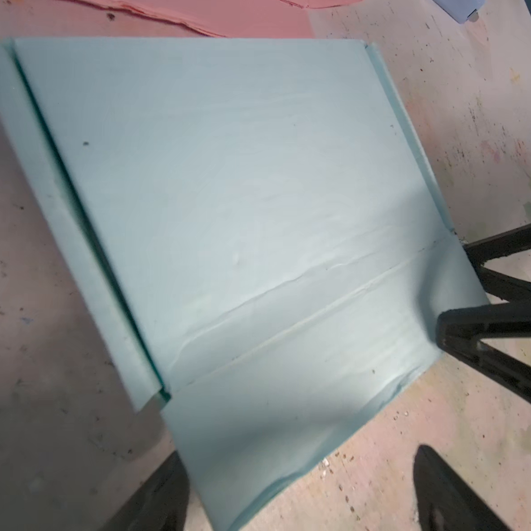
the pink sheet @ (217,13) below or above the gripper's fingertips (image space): above
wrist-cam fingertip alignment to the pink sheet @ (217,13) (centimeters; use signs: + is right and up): [-4, 14]
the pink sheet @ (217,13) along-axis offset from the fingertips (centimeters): 14
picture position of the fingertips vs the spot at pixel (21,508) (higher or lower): higher
